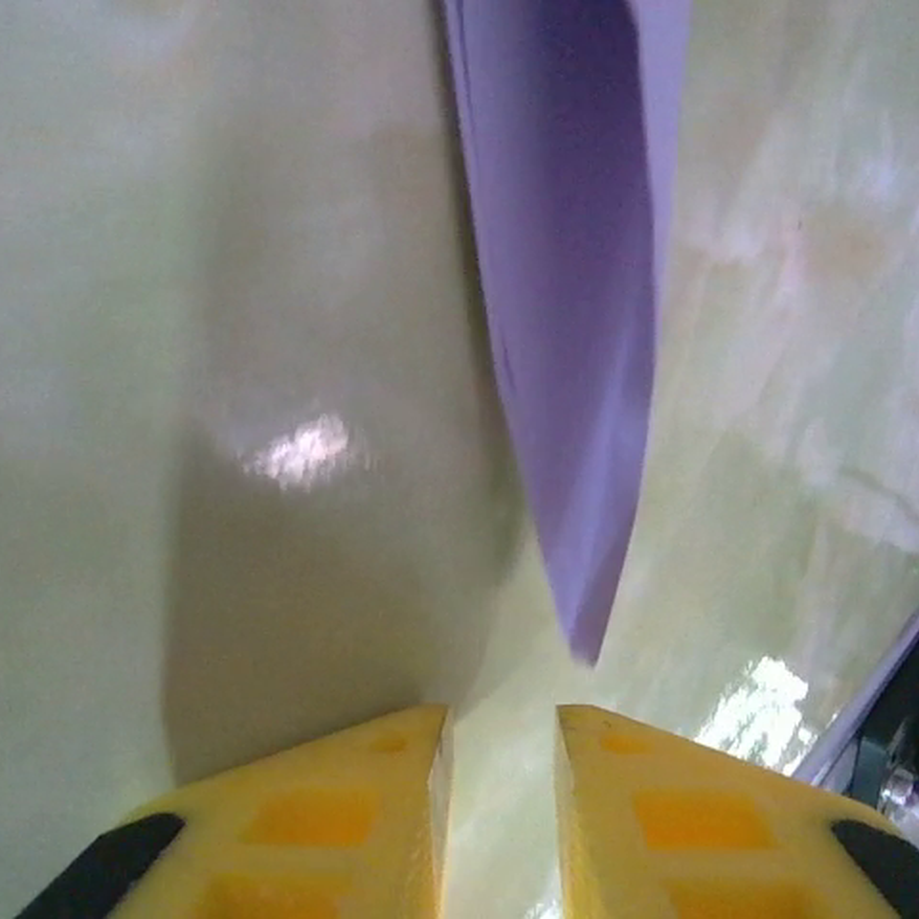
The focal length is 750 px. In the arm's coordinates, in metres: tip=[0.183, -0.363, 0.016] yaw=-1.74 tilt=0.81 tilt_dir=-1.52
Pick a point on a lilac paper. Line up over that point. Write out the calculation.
Lilac paper: pixel (567, 85)
Spot straight below the gripper: (477, 678)
Gap right in the image ≈ 0.005 m
Gap up in the image ≈ 0.070 m
Image right, in the arm's axes = (cos(yaw), sin(yaw)) = (cos(-1.74), sin(-1.74)) = (-0.168, -0.986)
Image up, in the arm's axes = (-sin(yaw), cos(yaw)) = (0.986, -0.168)
Move = gap right × image right + gap up × image up = 0.005 × (-0.168, -0.986) + 0.070 × (0.986, -0.168) = (0.068, -0.017) m
Target = tip + move = (0.183, -0.363) + (0.068, -0.017) = (0.251, -0.380) m
Length of the move = √(0.068² + (-0.017)²) = 0.070 m
Lined up to begin with (within 0.02 m)? 0.070 ≥ 0.02, so no
